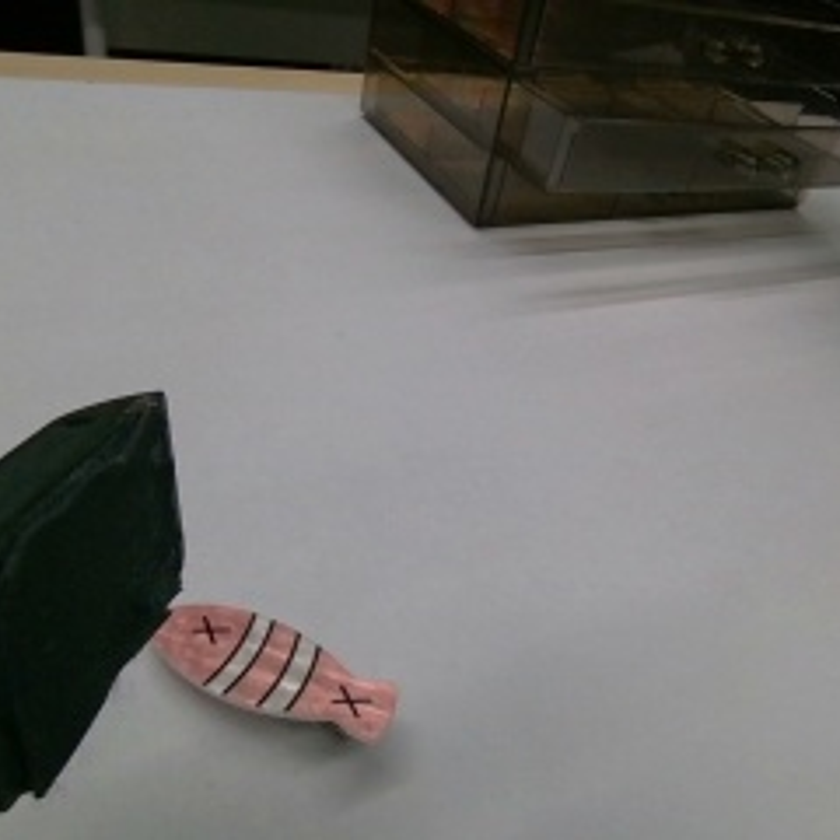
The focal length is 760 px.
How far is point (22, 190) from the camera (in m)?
0.284
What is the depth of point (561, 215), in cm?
36.6
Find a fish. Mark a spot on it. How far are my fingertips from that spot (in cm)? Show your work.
Where the fingertips would meet: pixel (545, 463), depth ≈ 11.2 cm
Fish: pixel (278, 663), depth ≈ 15.7 cm
Ahead = object depth − fingertip depth = 15.7 − 11.2 = 4.5 cm
Right of the fingertips ≈ -5.1 cm
Down from the fingertips ≈ 4.4 cm
Total distance = √(ahead² + right² + down²) = √(4.5² + (-5.1)² + 4.4²) = 8.1 cm
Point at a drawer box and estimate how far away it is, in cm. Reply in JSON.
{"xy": [610, 106], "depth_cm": 33.8}
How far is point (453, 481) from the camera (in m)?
0.219
